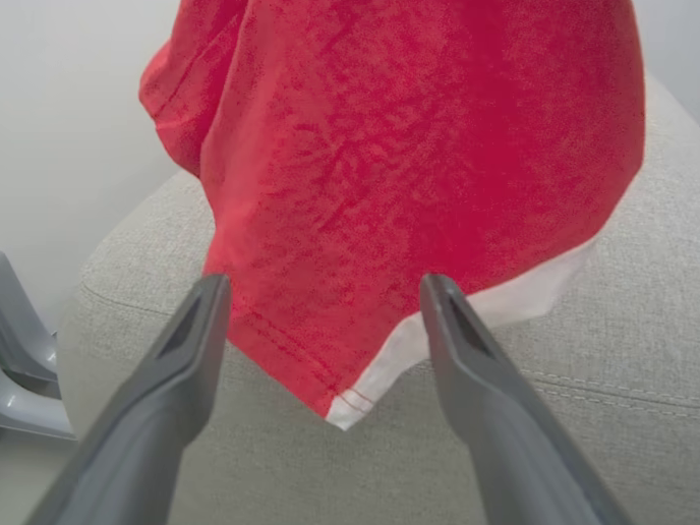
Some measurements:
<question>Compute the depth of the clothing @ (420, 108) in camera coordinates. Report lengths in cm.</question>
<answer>14.8 centimetres</answer>
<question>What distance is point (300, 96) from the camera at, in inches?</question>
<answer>5.8 inches</answer>
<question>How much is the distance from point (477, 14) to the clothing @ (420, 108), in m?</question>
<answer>0.030 metres</answer>
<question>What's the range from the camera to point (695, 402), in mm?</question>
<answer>250 millimetres</answer>
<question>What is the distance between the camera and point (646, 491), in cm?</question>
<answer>25.2 centimetres</answer>
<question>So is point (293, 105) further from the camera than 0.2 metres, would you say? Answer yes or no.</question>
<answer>No</answer>
